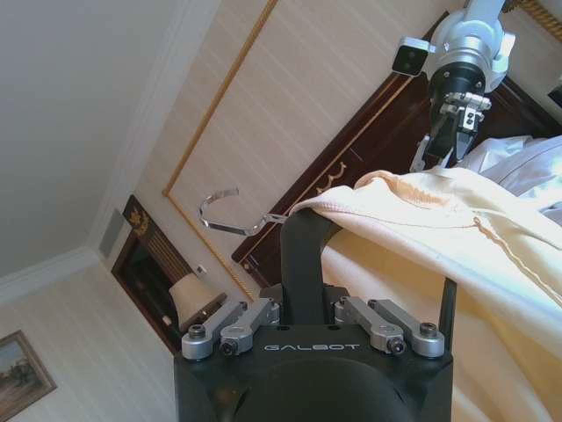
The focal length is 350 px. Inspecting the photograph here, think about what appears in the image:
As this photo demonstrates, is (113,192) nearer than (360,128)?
No

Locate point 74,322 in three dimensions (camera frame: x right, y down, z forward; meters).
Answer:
(-2.032, 1.045, 3.338)

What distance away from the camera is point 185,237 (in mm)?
2925

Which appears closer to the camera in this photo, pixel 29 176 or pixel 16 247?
pixel 29 176

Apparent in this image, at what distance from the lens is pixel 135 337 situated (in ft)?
11.713

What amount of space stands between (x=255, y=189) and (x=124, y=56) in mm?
1197

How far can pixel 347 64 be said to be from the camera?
1.780 meters

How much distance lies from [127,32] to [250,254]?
1614mm

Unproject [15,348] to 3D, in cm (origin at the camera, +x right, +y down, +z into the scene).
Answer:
(-231.5, 115.8, 296.7)

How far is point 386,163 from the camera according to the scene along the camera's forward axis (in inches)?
69.90

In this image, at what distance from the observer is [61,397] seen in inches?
115.82

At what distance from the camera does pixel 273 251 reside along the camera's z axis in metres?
2.365

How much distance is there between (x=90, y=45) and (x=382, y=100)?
5.501 ft

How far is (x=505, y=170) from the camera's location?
0.768 metres

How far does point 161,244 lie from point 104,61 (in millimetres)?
1582

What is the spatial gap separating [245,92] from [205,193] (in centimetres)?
84.3

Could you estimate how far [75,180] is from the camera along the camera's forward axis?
283.7 centimetres

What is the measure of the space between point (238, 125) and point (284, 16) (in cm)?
69.6

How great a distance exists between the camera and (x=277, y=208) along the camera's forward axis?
2217 millimetres

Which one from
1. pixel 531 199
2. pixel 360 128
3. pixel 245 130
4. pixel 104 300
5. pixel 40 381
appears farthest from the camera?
pixel 104 300

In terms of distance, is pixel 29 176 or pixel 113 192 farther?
pixel 113 192

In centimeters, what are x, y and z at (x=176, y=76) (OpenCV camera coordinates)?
(-74.0, -96.2, 240.4)

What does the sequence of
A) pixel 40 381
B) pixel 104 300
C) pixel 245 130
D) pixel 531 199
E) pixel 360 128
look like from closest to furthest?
pixel 531 199
pixel 360 128
pixel 245 130
pixel 40 381
pixel 104 300
